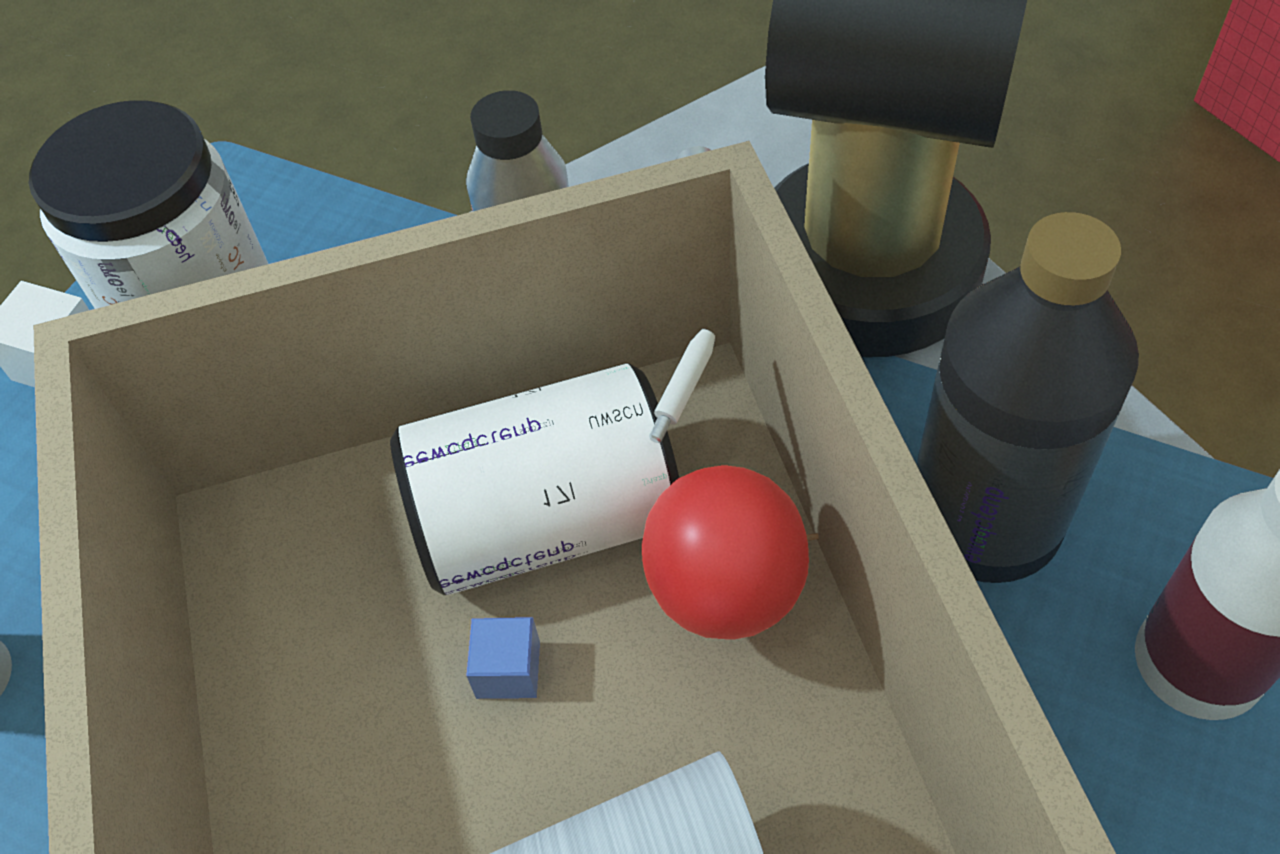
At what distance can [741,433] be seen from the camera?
59.3 centimetres

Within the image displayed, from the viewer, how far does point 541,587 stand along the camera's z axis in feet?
1.816

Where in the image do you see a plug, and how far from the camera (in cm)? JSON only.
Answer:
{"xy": [682, 384], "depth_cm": 51.1}

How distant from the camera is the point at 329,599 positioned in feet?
1.825

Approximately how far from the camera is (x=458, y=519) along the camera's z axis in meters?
0.501

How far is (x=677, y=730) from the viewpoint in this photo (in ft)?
1.683

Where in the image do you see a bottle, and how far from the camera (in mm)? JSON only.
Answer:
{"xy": [1028, 398], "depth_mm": 443}

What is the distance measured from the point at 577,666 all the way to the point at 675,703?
44mm

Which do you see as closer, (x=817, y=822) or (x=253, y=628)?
(x=817, y=822)

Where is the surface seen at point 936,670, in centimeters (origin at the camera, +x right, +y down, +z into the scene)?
(10.3, 8.4, 43.8)

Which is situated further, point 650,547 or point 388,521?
point 388,521

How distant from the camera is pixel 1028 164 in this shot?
180.6cm

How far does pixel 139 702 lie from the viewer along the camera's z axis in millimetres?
459

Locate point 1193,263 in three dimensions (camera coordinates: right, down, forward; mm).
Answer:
(738, -218, 1686)

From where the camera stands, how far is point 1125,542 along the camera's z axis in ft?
1.813

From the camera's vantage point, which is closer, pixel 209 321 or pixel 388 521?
pixel 209 321

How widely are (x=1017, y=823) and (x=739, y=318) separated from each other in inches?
10.55

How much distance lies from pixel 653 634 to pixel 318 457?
0.607 feet

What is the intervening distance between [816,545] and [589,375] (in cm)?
12.5
